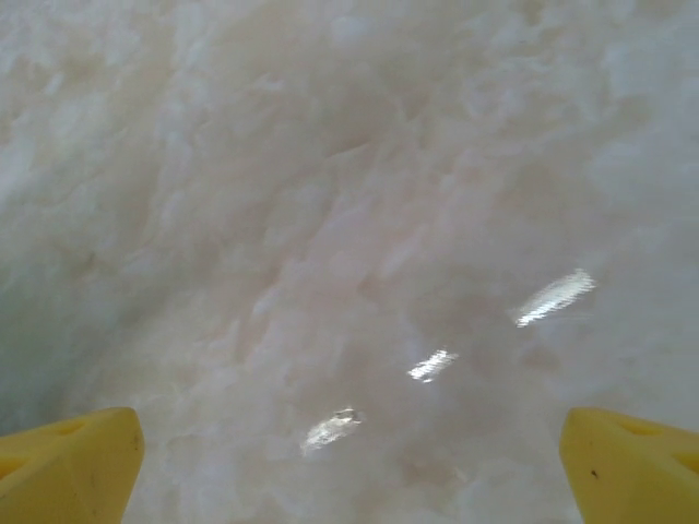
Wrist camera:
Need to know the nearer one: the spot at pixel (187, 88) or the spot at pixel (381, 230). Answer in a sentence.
The spot at pixel (381, 230) is closest.

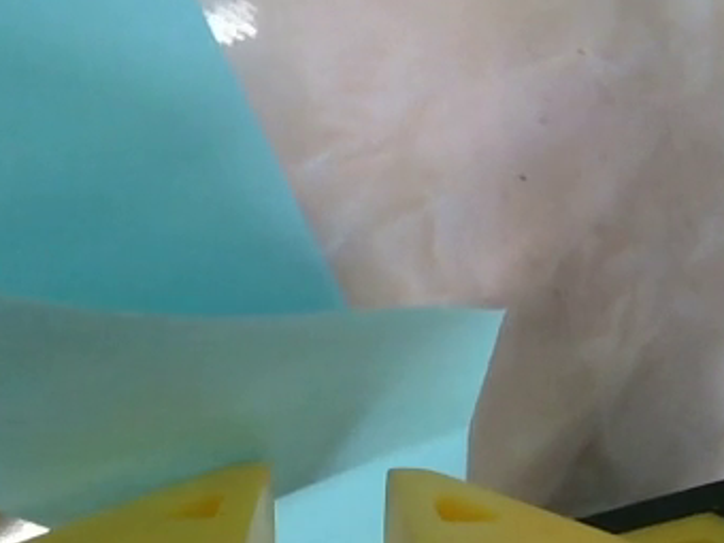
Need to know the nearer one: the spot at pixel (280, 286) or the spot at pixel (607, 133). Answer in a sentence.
The spot at pixel (280, 286) is closest.

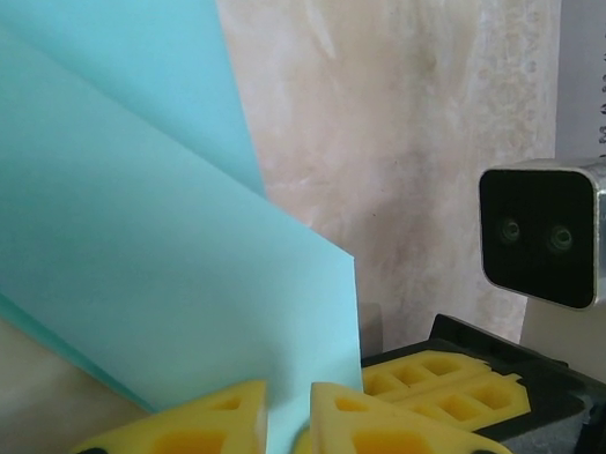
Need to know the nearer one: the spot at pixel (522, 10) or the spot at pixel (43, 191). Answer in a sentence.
The spot at pixel (43, 191) is closest.

